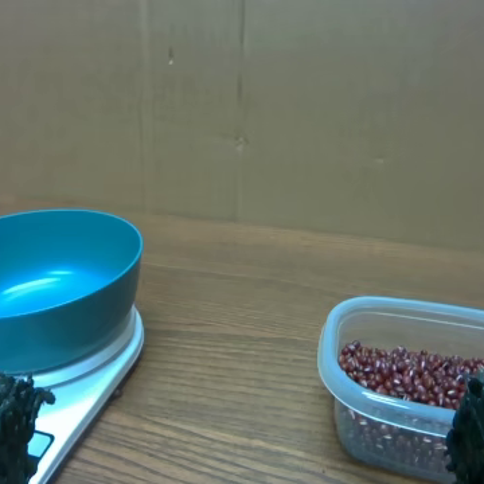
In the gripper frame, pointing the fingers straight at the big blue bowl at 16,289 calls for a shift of 21cm to the left and 13cm down.
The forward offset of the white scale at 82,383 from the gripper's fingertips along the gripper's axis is 17cm.
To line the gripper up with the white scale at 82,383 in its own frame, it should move 12cm to the left and 16cm down.
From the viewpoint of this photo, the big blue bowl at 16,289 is 39cm away.
